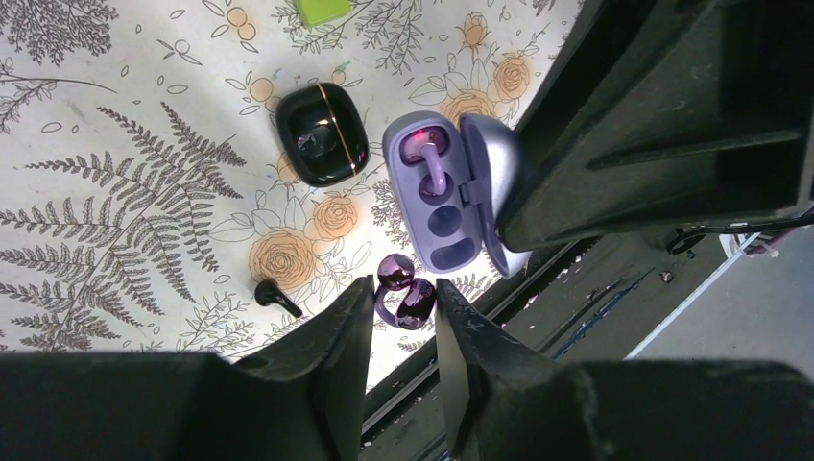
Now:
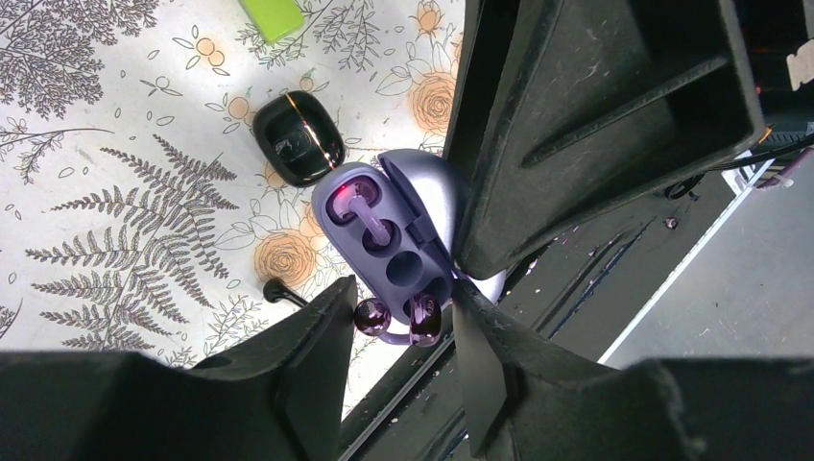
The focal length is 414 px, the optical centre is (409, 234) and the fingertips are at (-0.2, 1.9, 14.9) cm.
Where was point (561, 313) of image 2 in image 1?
[550, 351]
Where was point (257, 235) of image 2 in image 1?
[257, 230]
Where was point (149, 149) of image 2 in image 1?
[153, 117]
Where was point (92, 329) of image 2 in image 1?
[50, 309]
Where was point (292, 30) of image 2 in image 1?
[334, 17]
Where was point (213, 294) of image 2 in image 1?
[198, 287]
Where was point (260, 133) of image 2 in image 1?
[282, 120]
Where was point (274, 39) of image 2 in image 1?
[314, 23]
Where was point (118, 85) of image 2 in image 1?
[130, 41]
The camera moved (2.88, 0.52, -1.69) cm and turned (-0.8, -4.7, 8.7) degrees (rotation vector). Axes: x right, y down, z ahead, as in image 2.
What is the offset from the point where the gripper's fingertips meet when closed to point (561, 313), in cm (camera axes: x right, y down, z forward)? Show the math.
In image 1: (550, 351)
Lens distortion: small
Corrected for the turn = (550, 351) rotated by (0.8, 4.7, -8.7) degrees = (605, 323)
Parallax in x = 605 - 561 = 44 px
Pixels from centre = 605 - 409 = 196 px
Depth = (focal length · move right - pixels from centre · move ahead) / parallax = (414 · 2.88 - 196 · (-1.69)) / 44 = (1192.32 - (-331.24)) / 44 = 1523.56 / 44 = 34.6 cm
Right of the camera = (x - centre x) · depth / focal length = (561 - 409) · 34.6 / 414 = 12.7 cm
Down from the camera = (y - centre y) · depth / focal length = (313 - 234) · 34.6 / 414 = 6.6 cm
Offset = (right, down, depth) - fingertips = (12.7, 6.6, 34.6) - (-0.2, 1.9, 14.9) = (12.9, 4.7, 19.7) cm
Between the fingers? no
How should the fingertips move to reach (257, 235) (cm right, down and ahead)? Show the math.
In image 1: (257, 230)
Lens distortion: small
Corrected for the turn = (257, 230) rotated by (0.8, 4.7, -8.7) degrees = (295, 244)
Parallax in x = 295 - 257 = 38 px
Pixels from centre = 295 - 409 = -114 px
Depth = (focal length · move right - pixels from centre · move ahead) / parallax = (414 · 2.88 - (-114) · (-1.69)) / 38 = (1192.32 - 192.66) / 38 = 999.66 / 38 = 26.3 cm
Right of the camera = (x - centre x) · depth / focal length = (257 - 409) · 26.3 / 414 = -9.7 cm
Down from the camera = (y - centre y) · depth / focal length = (235 - 234) · 26.3 / 414 = 0.1 cm
Offset = (right, down, depth) - fingertips = (-9.7, 0.1, 26.3) - (-0.2, 1.9, 14.9) = (-9.5, -1.8, 11.4) cm
Between the fingers? no
